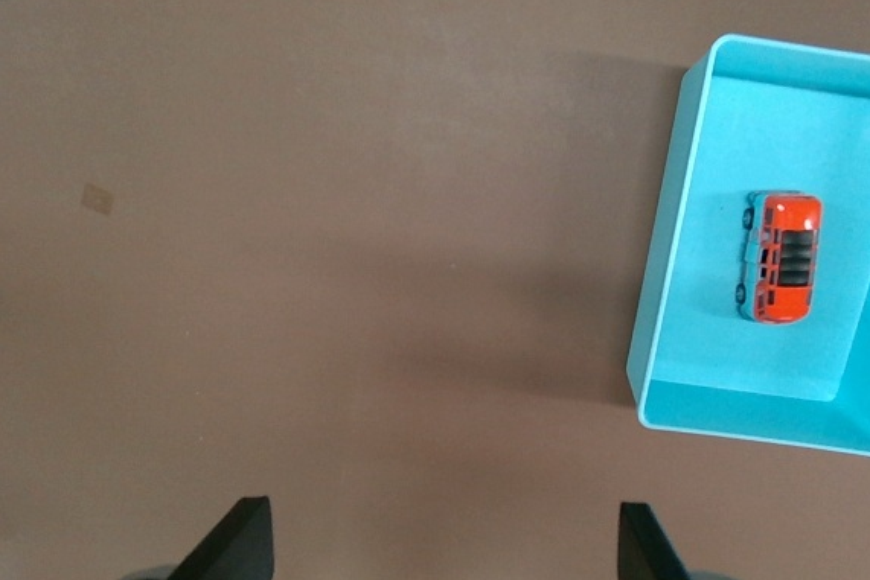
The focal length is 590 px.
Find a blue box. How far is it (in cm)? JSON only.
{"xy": [860, 131], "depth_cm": 54.3}
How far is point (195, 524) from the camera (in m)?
0.655
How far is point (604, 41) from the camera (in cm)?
53.2
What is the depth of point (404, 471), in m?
0.634
